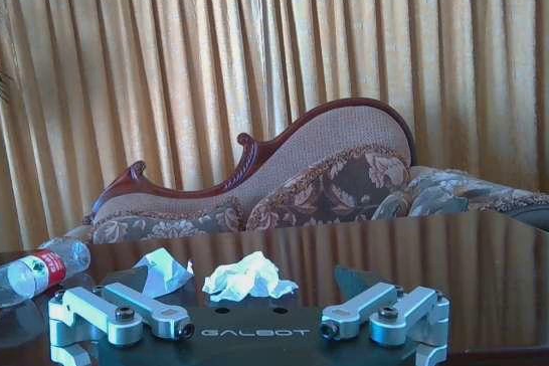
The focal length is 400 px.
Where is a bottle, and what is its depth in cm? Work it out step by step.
Position in the image: (18, 281)
Edge pixels: (14, 262), (32, 297)
Apparent span = √((32 - 14)² + (297 - 262)²) = 39 px
Actual span ≈ 5.9 cm
Depth = focal length × actual span / apparent span = 400 × 5.9 / 39 = 60.5 cm
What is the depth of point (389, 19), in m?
2.343
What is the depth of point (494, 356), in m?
0.360
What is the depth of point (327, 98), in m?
2.461
